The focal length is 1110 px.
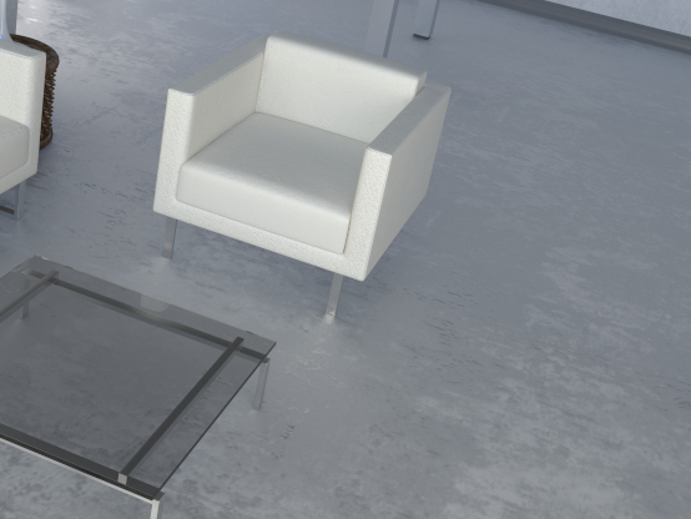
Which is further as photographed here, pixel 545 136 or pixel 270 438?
pixel 545 136

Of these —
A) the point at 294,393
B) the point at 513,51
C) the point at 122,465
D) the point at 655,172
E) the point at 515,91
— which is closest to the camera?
the point at 122,465

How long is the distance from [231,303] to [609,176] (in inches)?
91.5

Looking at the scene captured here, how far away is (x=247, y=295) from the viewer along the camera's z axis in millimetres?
3589

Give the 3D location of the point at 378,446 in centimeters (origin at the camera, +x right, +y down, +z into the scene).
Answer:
(9, 50, 303)

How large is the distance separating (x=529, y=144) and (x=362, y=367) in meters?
2.32

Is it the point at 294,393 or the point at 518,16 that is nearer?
the point at 294,393

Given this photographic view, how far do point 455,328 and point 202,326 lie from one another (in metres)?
0.98

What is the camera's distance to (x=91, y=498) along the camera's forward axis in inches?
104

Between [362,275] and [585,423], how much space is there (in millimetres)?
791

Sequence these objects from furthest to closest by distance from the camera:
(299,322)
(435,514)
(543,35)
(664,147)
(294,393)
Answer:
(543,35) > (664,147) > (299,322) > (294,393) > (435,514)

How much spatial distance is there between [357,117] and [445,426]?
1.23 meters

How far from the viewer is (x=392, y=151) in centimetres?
331

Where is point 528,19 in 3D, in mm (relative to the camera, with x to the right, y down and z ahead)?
(1242, -1634, 7505)

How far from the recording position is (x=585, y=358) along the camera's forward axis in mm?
3656

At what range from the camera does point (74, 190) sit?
4.00 metres

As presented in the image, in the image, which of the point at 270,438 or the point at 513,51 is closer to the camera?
the point at 270,438

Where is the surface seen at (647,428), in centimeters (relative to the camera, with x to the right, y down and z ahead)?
(89, 49, 337)

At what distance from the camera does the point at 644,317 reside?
3.98 m

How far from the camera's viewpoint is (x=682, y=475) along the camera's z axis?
3193 millimetres

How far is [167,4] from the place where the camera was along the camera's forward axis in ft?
20.6

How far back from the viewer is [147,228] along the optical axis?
385 cm

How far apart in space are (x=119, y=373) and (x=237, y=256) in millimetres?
1101
